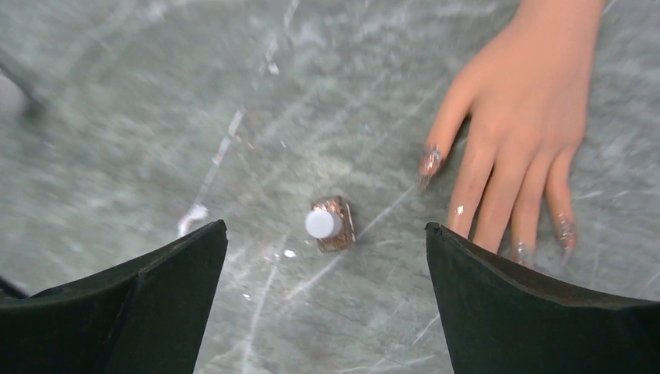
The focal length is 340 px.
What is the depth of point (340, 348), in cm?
23.7
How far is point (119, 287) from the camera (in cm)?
7.9
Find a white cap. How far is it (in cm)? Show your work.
Location: (321, 220)
Edge pixels: (305, 224), (341, 224)
Apparent size = 341 − 305 = 36 px
Real size ≈ 1.9 cm
Distance from the camera = focal length × real size ÷ apparent size = 340 × 1.9 ÷ 36 = 17.9 cm
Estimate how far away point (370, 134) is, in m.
0.248
